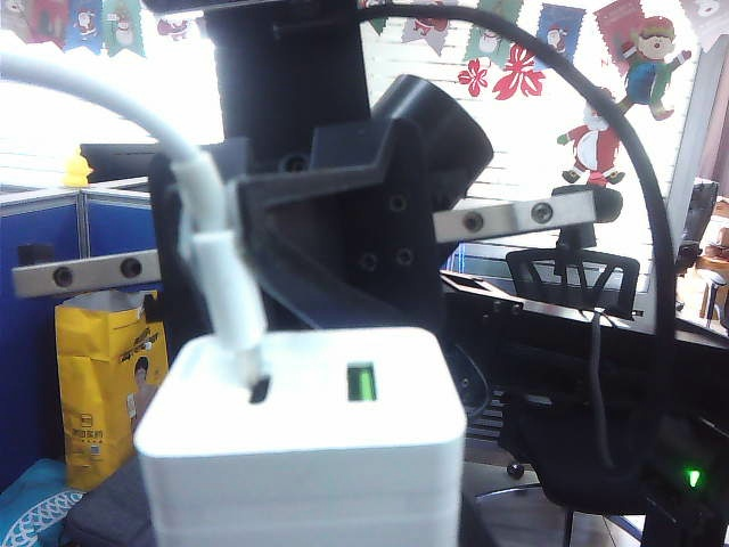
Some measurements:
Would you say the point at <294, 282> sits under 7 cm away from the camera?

no

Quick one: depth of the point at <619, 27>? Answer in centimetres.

Around 167.6 cm.

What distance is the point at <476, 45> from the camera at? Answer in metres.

1.779 m or so.

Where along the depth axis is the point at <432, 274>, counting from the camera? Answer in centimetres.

14.7 cm.

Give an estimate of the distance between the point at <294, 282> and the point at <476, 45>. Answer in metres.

Somewhere around 1.895 m.

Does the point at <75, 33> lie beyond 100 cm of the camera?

yes

